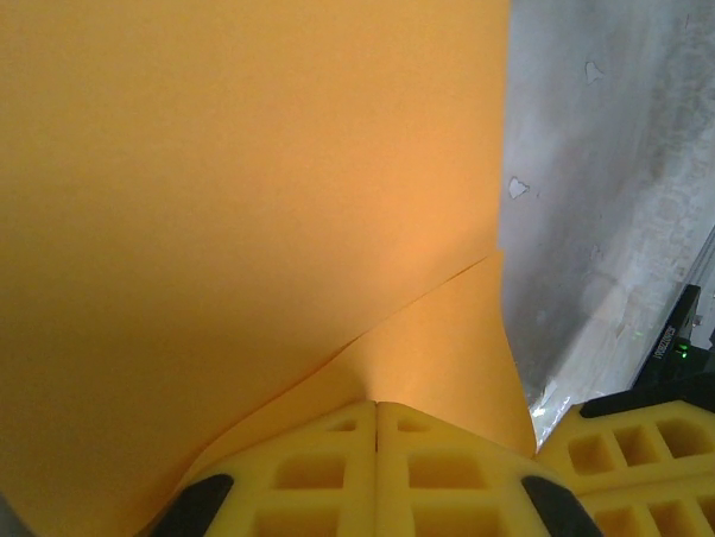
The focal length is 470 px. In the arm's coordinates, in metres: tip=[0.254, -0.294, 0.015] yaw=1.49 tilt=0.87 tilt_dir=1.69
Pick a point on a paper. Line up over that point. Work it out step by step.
Paper: at (252, 159)
Going straight down, the gripper lands at: (367, 421)
Error right in the picture ~ -0.023 m
Error up in the picture ~ 0.054 m
Picture right, in the arm's axes = (cos(yaw), sin(yaw)) = (cos(1.49), sin(1.49)) = (0.081, 0.997)
Picture up, in the arm's axes = (-sin(yaw), cos(yaw)) = (-0.997, 0.081)
Move = error right * picture right + error up * picture up = -0.023 * (0.081, 0.997) + 0.054 * (-0.997, 0.081) = (-0.056, -0.019) m
Target = tip + move = (0.254, -0.294) + (-0.056, -0.019) = (0.198, -0.313) m
Length of the move = sqrt((-0.056)**2 + (-0.019)**2) = 0.059 m
Lined up to begin with (within 0.02 m)? 0.059 >= 0.02, so no
